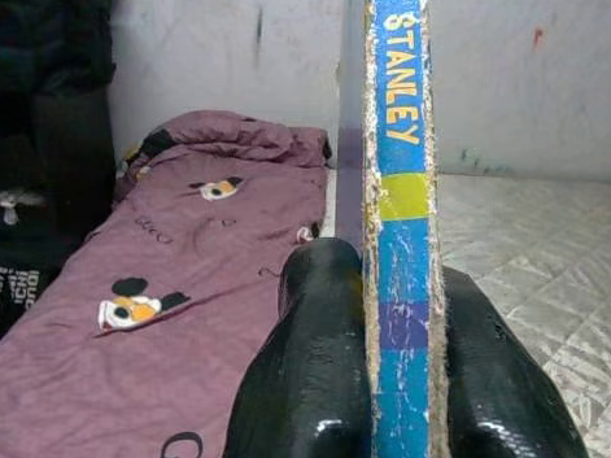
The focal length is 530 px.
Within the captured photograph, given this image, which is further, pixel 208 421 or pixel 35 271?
pixel 35 271

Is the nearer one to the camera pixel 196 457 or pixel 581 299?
pixel 196 457

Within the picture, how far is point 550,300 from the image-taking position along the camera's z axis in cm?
87.8

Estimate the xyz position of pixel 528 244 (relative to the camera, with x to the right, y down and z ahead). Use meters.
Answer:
(0.475, 0.033, 1.085)

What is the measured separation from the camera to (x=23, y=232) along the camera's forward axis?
122.5cm

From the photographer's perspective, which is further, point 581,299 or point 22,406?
point 581,299

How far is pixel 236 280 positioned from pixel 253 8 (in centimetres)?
80.8

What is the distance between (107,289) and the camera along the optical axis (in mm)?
864

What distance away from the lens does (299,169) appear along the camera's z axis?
1354 millimetres

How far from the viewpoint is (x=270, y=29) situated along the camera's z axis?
54.43 inches

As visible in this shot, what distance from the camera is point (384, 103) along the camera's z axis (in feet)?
0.242

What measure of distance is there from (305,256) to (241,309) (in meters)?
0.741

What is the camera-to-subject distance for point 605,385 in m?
0.683

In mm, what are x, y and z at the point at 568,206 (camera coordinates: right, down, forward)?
(673, -57, 1296)

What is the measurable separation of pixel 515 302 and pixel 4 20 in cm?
103.5

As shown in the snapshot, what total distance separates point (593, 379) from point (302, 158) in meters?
0.879

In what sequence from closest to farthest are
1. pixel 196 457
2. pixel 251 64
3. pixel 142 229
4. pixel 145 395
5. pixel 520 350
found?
pixel 520 350, pixel 196 457, pixel 145 395, pixel 142 229, pixel 251 64

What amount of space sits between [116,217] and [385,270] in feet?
3.618

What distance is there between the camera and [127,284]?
0.880 metres

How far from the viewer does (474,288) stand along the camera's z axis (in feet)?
0.260

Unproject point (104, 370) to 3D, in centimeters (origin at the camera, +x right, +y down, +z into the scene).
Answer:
(-25.5, 18.0, 68.4)

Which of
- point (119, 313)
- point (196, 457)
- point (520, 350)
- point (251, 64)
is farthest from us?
point (251, 64)

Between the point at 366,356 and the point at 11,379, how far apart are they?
0.730 metres
